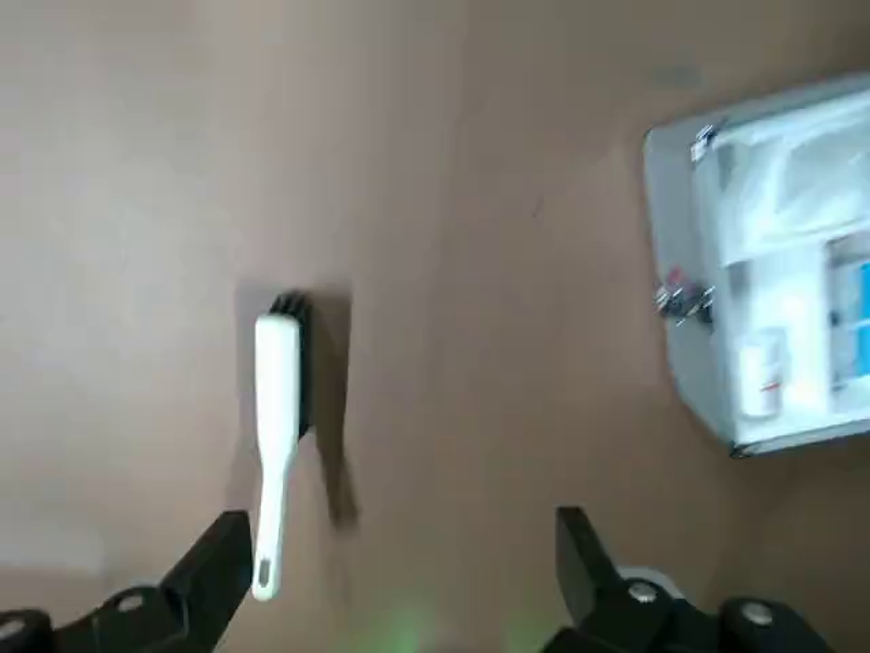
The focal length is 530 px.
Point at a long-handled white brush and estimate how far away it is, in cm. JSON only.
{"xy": [282, 329], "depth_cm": 45.5}
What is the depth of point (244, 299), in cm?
50.2
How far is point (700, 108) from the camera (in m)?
0.434
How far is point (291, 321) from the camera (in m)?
0.456
